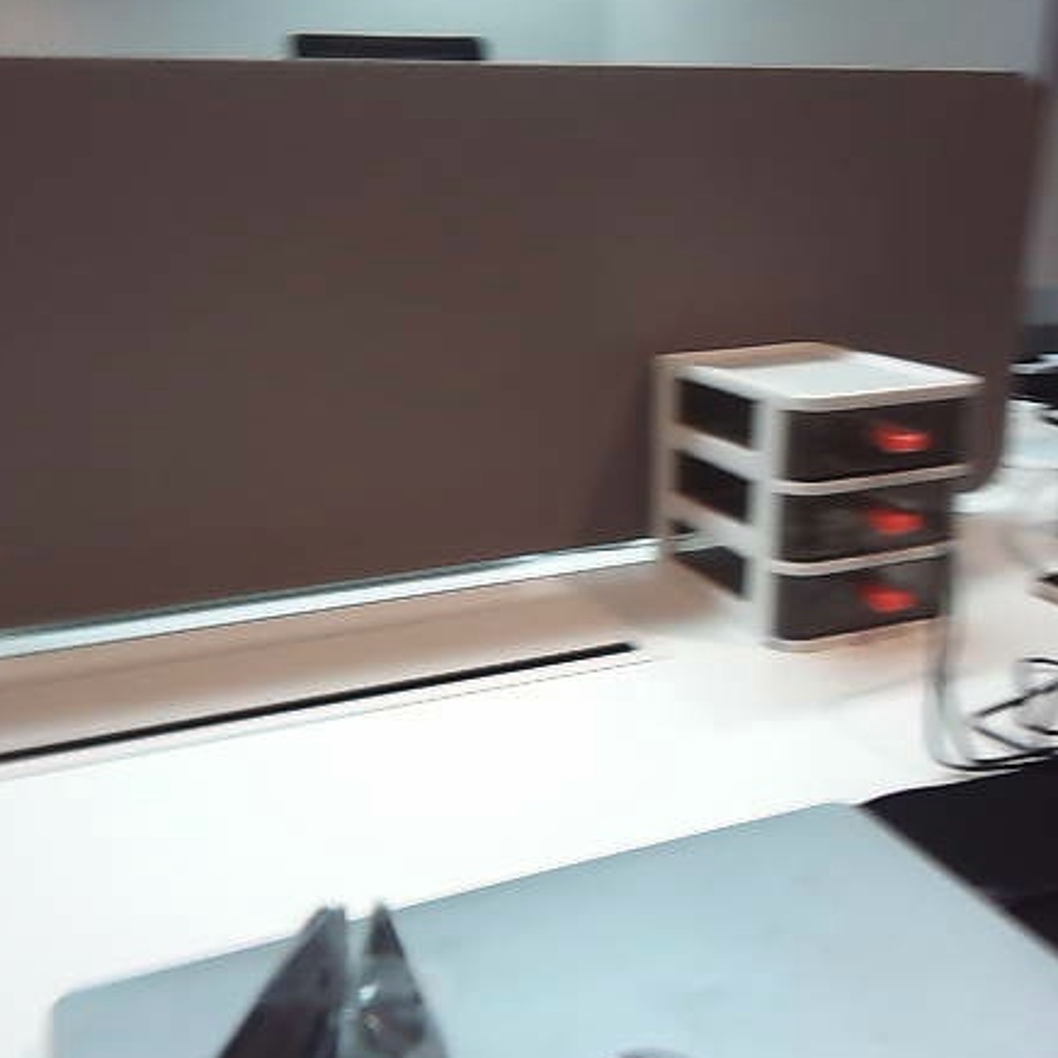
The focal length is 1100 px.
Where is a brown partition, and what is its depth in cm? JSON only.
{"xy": [272, 338], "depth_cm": 66.4}
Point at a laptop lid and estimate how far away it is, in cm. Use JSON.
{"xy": [828, 947], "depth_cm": 38.1}
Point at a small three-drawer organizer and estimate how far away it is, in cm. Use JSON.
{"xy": [818, 488], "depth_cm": 63.5}
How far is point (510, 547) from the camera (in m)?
0.768
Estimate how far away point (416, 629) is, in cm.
70.0
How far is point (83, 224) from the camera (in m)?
0.608
